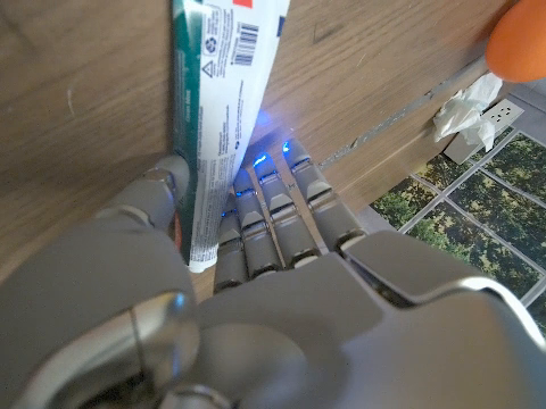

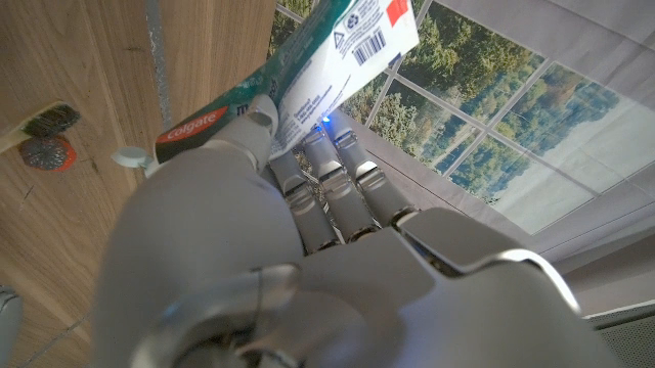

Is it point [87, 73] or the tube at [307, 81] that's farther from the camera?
point [87, 73]
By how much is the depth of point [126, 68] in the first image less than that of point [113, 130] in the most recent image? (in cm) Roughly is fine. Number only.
25
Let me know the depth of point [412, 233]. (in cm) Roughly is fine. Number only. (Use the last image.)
8
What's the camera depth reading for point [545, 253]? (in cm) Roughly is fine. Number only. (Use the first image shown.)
48
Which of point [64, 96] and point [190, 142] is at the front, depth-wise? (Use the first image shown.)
point [64, 96]
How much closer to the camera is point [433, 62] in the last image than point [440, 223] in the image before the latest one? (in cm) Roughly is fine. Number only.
12
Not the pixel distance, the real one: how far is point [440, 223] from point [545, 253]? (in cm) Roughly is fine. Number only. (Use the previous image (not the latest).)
17
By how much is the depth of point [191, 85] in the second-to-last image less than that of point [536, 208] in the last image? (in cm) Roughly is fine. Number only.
33
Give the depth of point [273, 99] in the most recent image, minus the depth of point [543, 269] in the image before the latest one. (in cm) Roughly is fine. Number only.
-35
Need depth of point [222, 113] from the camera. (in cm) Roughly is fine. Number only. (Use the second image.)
13
